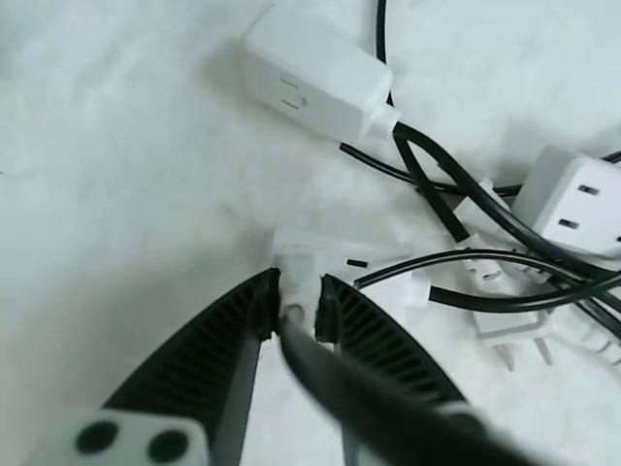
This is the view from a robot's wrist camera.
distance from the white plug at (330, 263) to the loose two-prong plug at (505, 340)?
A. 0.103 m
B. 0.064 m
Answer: B
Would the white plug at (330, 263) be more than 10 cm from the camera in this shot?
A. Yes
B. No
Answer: A
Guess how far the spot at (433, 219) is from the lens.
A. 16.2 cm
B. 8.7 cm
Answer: A
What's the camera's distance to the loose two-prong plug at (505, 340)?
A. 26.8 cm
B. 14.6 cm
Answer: B
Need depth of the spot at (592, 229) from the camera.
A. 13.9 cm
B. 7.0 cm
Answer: A
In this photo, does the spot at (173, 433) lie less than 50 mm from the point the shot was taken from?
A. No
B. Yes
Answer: A
